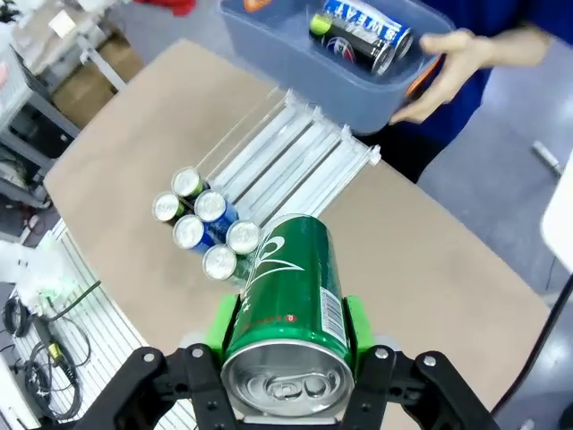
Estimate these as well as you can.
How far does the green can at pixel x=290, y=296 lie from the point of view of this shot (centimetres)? The depth is 12.0 centimetres.
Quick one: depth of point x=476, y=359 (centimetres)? 49.3 centimetres from the camera.
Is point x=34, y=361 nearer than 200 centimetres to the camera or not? Yes.
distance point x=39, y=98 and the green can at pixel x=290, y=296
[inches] approx 73.3 inches
